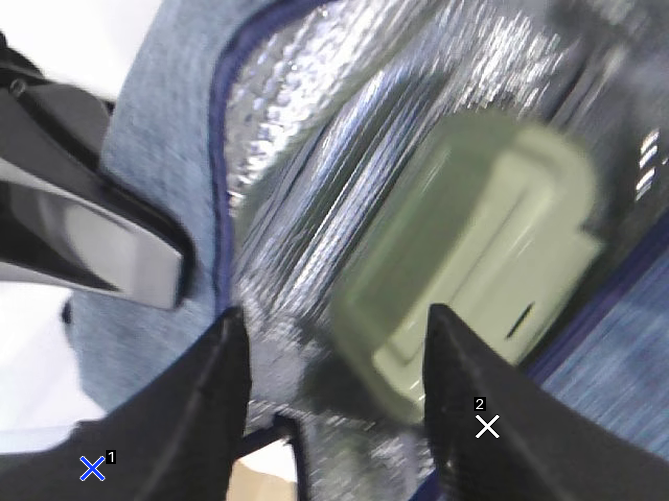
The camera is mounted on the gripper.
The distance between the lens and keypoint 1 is 6.1 centimetres.
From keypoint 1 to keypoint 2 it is 5.3 centimetres.
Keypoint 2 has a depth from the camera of 7.6 centimetres.
